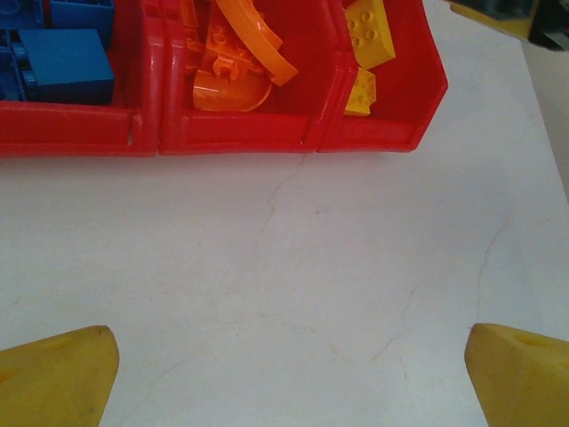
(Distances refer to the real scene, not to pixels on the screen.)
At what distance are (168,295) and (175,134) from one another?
0.329 feet

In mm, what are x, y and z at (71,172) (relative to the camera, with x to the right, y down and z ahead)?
(-128, -25, 209)

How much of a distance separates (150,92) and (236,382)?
0.610 ft

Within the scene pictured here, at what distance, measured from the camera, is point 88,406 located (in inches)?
3.26

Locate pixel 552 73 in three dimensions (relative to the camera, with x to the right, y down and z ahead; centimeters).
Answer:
(48.2, -25.1, 62.3)

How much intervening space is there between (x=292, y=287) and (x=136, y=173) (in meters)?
0.138

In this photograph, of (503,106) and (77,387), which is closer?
(77,387)

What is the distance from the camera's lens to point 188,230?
0.237 m

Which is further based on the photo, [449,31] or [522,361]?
[449,31]

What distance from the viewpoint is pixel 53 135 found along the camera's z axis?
176mm

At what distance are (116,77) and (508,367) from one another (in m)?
0.238

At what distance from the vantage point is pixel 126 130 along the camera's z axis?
19.1 cm

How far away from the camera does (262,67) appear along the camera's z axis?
253 mm

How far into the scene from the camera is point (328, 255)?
293 mm

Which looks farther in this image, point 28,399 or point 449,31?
point 449,31

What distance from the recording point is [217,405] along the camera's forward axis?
0.725 feet

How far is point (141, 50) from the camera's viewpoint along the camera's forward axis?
0.172m

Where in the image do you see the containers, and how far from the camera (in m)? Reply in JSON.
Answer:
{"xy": [236, 138], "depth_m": 0.231}
